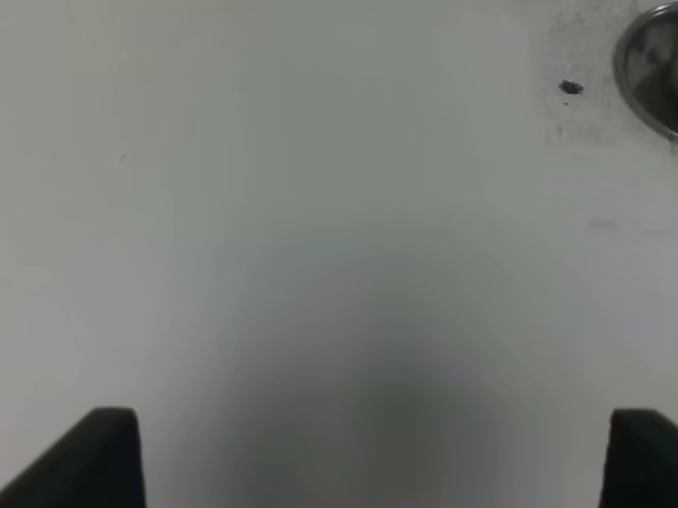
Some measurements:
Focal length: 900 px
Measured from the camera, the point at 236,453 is 33.9 centimetres away.
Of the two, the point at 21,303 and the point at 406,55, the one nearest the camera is the point at 21,303.
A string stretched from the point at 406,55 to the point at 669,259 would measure 15.7 centimetres.
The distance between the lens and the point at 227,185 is 39.8 centimetres.
